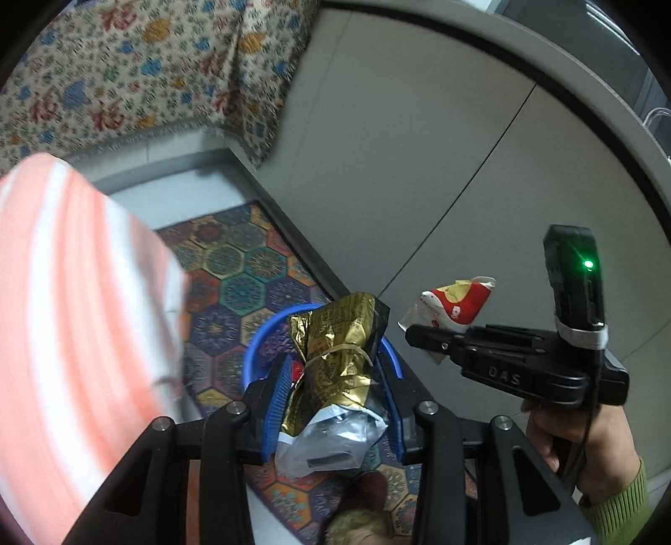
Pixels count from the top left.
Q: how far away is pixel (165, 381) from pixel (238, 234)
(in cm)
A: 74.0
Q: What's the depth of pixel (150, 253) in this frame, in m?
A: 0.228
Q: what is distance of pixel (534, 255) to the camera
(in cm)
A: 29.8
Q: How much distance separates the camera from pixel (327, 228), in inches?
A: 25.4
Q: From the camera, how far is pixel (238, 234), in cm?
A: 79.6
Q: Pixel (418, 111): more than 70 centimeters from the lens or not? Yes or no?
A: no
